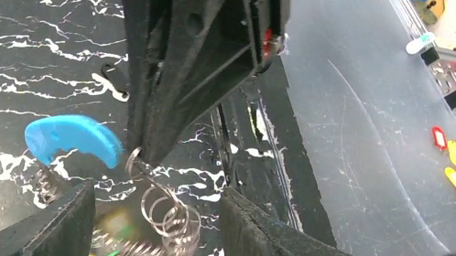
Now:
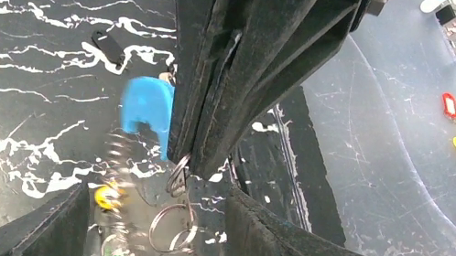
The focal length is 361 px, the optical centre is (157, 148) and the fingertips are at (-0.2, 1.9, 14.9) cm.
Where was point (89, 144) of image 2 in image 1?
[96, 162]
